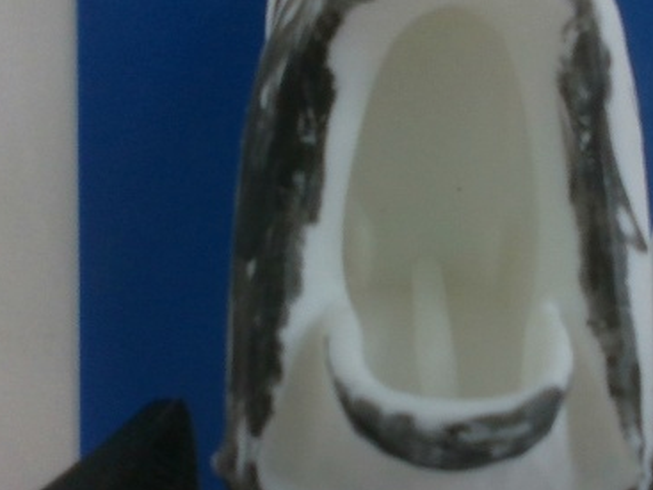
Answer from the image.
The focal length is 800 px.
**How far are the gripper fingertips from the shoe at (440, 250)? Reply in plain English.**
The straight-line distance between the gripper tips and the shoe at (440, 250) is 35 mm.

